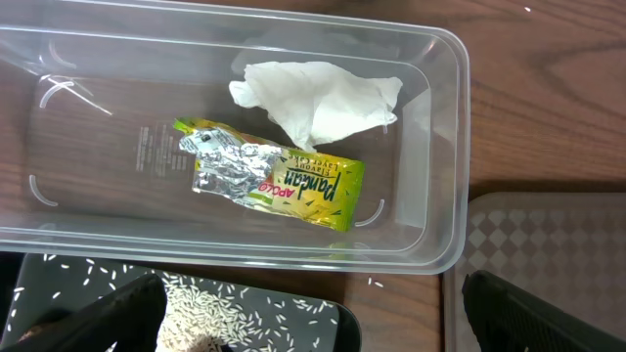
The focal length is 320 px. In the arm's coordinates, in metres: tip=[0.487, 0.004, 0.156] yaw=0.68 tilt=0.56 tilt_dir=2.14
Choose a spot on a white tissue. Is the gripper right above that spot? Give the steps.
White tissue: pixel (327, 104)
Where the gripper would land: (305, 256)
Error right in the image: about 0.014 m
Error up in the image: about 0.093 m
Image right, in the arm's axes = (cos(yaw), sin(yaw)) = (cos(0.68), sin(0.68)) = (0.778, 0.629)
Image up, in the arm's axes = (-sin(yaw), cos(yaw)) = (-0.629, 0.778)
Move = error right * image right + error up * image up = 0.014 * (0.778, 0.629) + 0.093 * (-0.629, 0.778) = (-0.048, 0.081) m
New position = tip + move = (0.487, 0.004) + (-0.048, 0.081) = (0.439, 0.085) m
Length of the move = sqrt((-0.048)^2 + 0.081^2) = 0.094 m
Lined up (within 0.02 m)? 0.094 >= 0.02, so no
